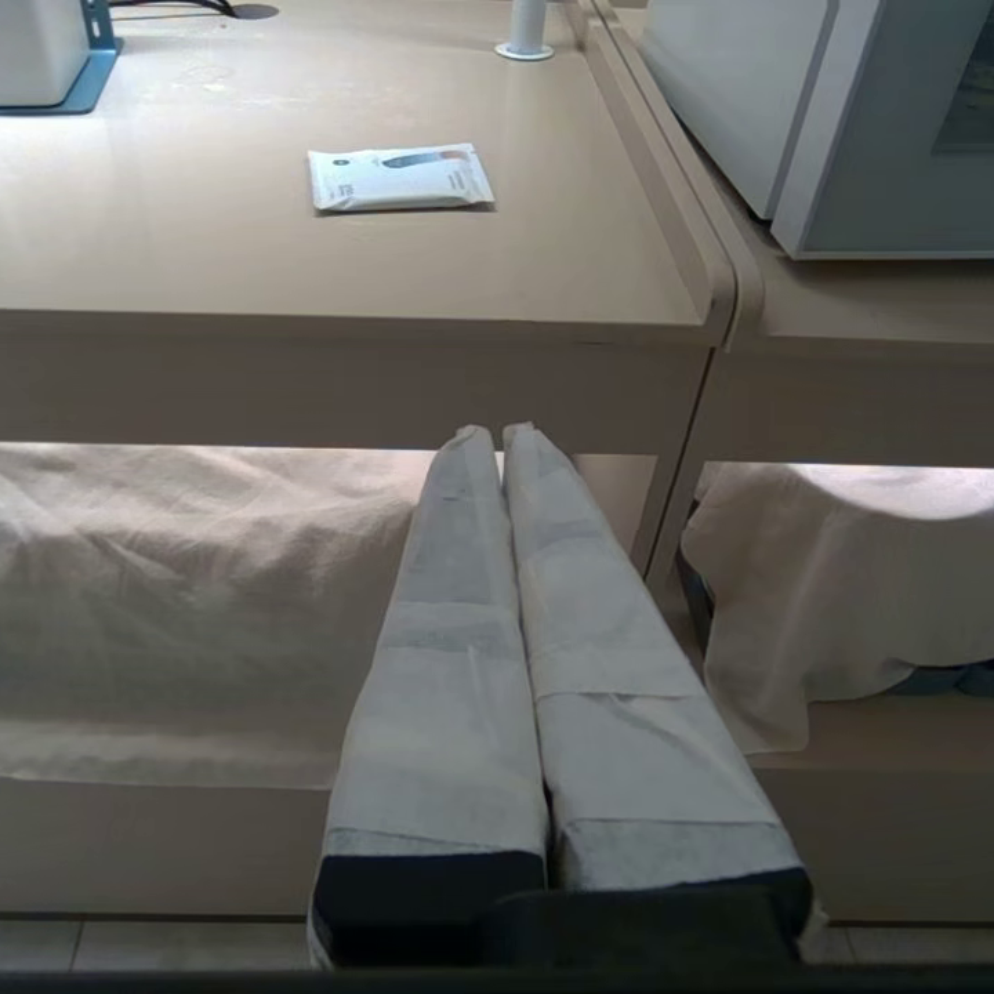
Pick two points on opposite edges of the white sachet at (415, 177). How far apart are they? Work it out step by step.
Physical size: about 12.3 cm
Edges: (312, 183), (484, 174)
Size in pixels = sqrt((484 - 312)^2 + (183 - 174)^2) = 172 px
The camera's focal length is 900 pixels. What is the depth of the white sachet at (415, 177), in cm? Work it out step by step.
Distance from the camera = focal length * physical size / size in pixels = 900 * 12.3 / 172 = 64.4 cm
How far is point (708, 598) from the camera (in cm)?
99.0
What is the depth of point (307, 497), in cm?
84.7
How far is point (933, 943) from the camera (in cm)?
114.5
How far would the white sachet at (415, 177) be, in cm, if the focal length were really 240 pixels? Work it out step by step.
Distance from the camera = focal length * physical size / size in pixels = 240 * 12.3 / 172 = 17.2 cm
